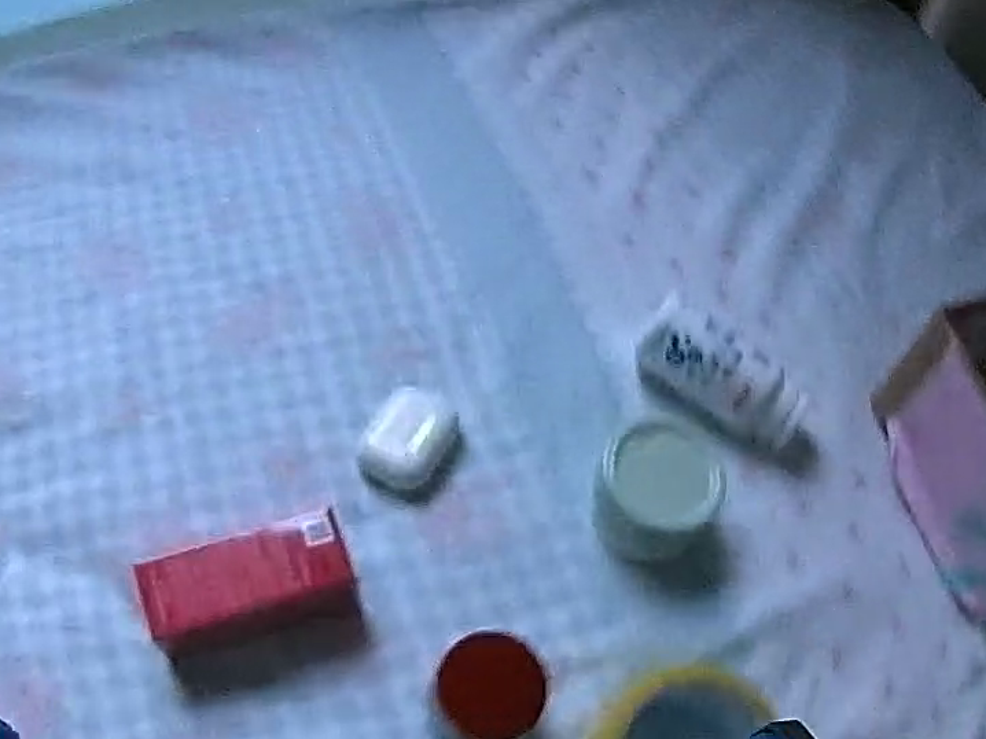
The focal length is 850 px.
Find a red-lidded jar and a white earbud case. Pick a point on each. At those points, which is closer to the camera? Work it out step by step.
Red-lidded jar: at (490, 688), depth ≈ 37.4 cm
White earbud case: at (408, 444), depth ≈ 45.0 cm
Compare the depths: 37.4 < 45.0
Closer to the camera: red-lidded jar
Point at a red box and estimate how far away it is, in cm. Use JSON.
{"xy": [247, 588], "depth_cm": 39.0}
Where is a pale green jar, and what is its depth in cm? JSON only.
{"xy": [662, 489], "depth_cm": 42.0}
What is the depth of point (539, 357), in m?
0.496
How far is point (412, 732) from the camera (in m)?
0.397
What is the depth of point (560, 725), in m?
0.401
